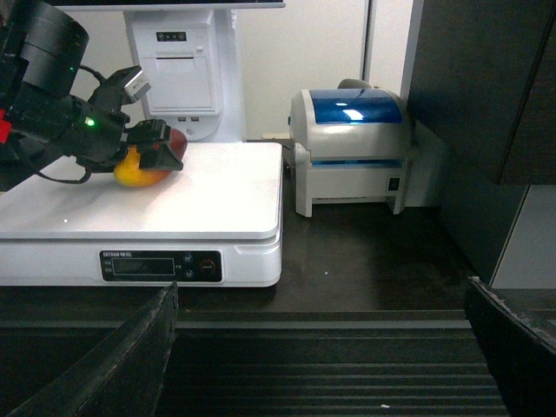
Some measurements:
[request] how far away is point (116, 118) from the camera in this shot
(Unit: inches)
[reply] about 15.2 inches
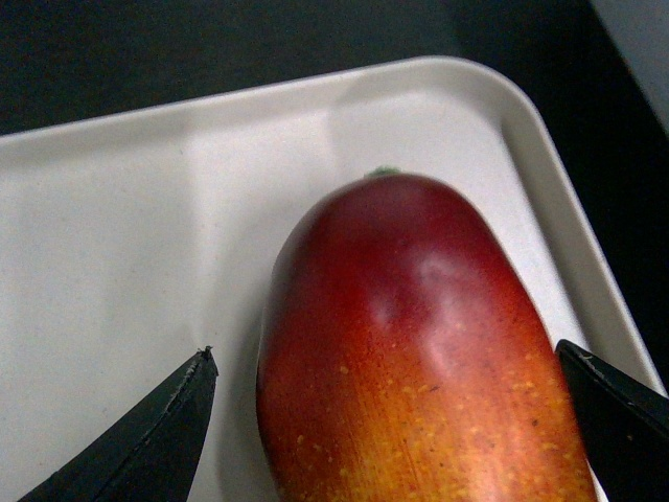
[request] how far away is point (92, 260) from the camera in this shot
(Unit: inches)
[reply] about 5.1 inches
